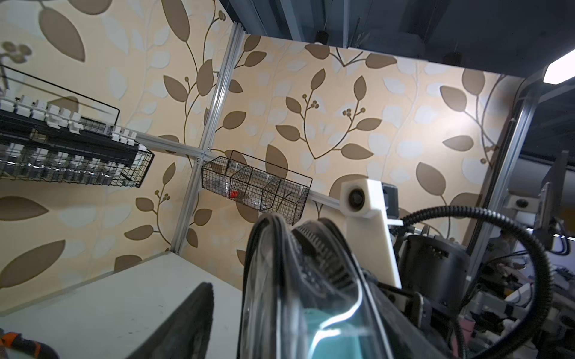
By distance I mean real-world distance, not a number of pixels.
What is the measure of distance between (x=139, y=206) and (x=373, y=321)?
81.0 cm

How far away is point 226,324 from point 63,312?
1.246 feet

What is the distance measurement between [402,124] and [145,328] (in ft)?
3.05

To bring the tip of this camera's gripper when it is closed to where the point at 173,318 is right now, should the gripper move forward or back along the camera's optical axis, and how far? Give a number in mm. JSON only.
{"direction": "back", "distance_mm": 24}

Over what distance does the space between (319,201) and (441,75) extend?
1.857 feet

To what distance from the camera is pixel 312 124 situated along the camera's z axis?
0.77 metres

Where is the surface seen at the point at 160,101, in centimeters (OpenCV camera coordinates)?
(-40.4, -23.3, 64.4)

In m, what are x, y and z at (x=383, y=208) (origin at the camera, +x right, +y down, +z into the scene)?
(0.094, 0.027, 0.194)

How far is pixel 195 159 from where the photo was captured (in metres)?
0.86

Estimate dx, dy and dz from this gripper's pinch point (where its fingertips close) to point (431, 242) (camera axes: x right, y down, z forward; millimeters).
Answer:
(156, 14, 121)

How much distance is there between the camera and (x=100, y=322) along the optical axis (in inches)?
18.50

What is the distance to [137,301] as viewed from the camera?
55.8 centimetres

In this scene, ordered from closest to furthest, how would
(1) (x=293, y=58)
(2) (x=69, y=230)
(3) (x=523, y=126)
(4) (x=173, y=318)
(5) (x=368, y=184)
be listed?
(4) (x=173, y=318) → (5) (x=368, y=184) → (2) (x=69, y=230) → (3) (x=523, y=126) → (1) (x=293, y=58)

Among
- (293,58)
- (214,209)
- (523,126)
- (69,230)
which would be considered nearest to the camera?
(69,230)

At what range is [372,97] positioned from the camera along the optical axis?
71.6 cm

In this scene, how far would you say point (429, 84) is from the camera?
673 mm

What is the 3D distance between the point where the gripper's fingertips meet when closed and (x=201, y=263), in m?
0.91

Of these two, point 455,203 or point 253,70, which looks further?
point 253,70

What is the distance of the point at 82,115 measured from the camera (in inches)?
18.43

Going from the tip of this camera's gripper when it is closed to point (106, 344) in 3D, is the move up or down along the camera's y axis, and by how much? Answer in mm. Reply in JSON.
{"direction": "down", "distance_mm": 283}

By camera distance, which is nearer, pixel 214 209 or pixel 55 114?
pixel 55 114

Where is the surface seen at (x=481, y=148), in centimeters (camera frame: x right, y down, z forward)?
(61.0, -8.9, 62.6)

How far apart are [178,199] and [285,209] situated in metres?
0.47

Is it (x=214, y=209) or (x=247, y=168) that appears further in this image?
(x=214, y=209)

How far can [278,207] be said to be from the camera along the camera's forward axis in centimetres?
70.6

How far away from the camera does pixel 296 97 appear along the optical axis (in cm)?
79.0

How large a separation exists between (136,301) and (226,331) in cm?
26.4
